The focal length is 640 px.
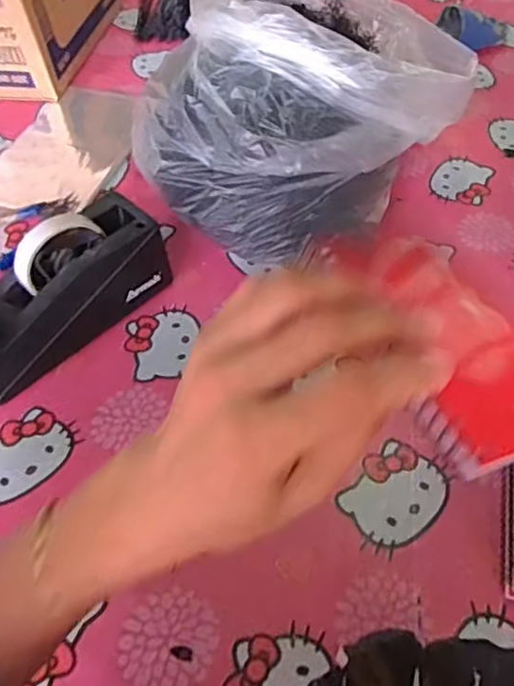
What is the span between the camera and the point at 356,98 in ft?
1.984

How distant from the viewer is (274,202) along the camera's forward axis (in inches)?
25.54

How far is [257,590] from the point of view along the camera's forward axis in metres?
0.527

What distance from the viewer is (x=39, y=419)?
0.625 meters

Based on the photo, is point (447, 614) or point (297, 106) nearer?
point (447, 614)

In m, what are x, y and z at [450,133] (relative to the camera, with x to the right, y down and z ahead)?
(0.263, -0.285, 0.806)

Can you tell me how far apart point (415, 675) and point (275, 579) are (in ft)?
0.380

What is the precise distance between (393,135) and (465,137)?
8.22 inches

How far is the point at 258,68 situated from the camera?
1.965 feet

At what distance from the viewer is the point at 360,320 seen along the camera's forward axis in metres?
0.238

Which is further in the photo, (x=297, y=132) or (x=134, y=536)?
(x=297, y=132)

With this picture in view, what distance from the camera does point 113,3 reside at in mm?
1050

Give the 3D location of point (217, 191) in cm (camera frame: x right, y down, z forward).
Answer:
(-3.9, -15.7, 64.1)

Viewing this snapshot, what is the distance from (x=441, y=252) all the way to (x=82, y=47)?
67.4 cm

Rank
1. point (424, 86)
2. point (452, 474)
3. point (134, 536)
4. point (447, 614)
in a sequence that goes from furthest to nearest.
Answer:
point (424, 86) > point (452, 474) > point (447, 614) > point (134, 536)

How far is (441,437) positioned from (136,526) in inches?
13.89

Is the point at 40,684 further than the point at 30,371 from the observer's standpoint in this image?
No

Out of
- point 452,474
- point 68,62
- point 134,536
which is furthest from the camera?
point 68,62

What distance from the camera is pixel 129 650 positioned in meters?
0.514

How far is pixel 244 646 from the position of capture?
19.93 inches

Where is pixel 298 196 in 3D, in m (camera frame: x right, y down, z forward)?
(0.045, -0.157, 0.655)

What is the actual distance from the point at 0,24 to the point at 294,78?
0.475 metres

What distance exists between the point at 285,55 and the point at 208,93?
85mm
